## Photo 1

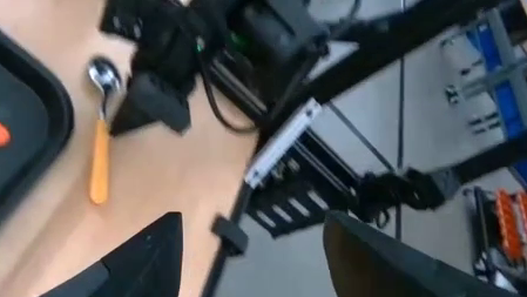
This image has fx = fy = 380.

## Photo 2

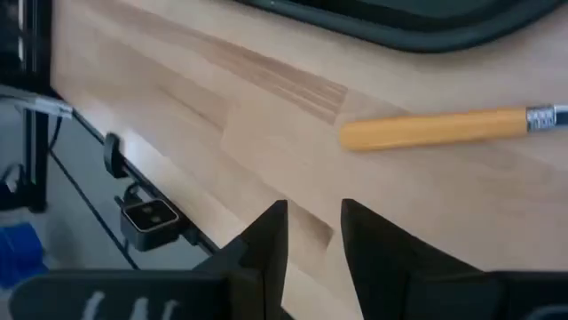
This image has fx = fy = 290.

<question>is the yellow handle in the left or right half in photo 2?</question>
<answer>right</answer>
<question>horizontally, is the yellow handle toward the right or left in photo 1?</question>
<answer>left</answer>
